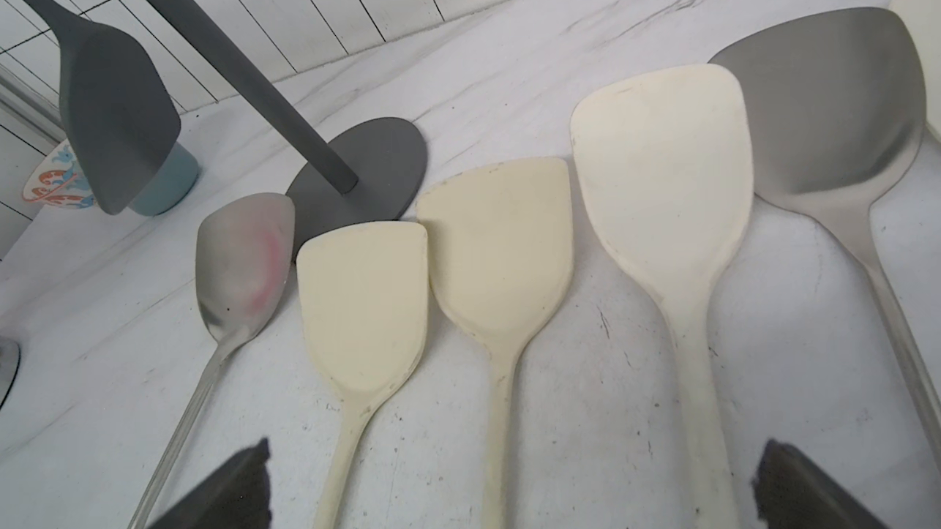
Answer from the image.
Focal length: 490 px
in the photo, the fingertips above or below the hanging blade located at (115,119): below
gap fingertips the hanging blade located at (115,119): 0.307 meters
